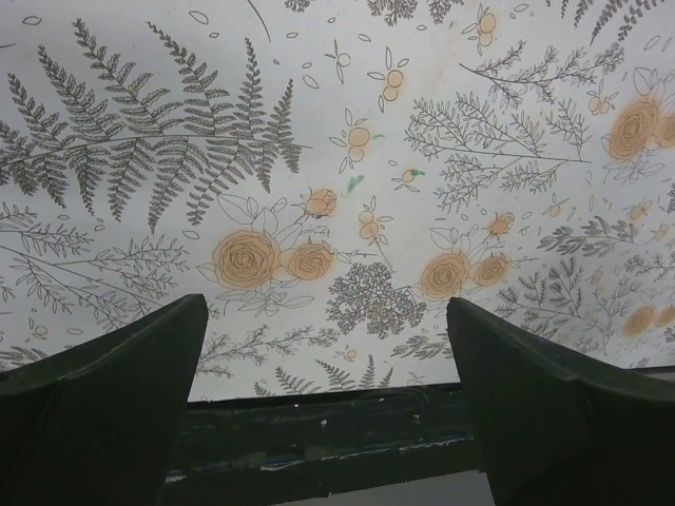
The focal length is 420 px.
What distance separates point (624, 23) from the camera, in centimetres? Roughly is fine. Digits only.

25

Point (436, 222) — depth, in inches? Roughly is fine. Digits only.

11

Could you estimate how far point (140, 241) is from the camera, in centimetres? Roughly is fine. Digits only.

23

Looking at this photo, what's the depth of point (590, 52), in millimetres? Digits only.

256

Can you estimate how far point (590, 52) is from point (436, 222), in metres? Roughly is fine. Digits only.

0.14

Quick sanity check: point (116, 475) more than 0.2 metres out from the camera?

No

